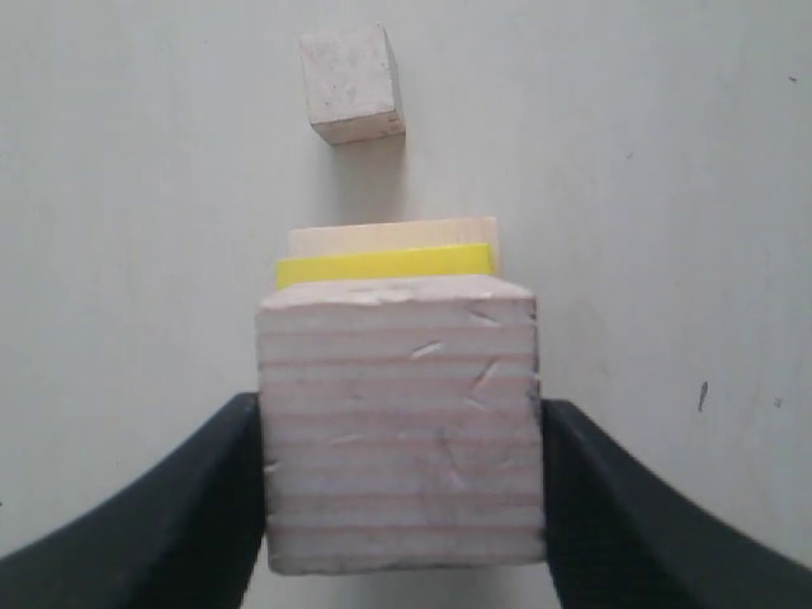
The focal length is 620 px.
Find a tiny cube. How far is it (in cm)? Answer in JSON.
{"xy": [350, 75], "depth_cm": 27.5}
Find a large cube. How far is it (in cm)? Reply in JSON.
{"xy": [399, 383], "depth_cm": 10.8}
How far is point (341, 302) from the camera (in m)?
0.109
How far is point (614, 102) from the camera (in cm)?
29.8
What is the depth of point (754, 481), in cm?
28.3
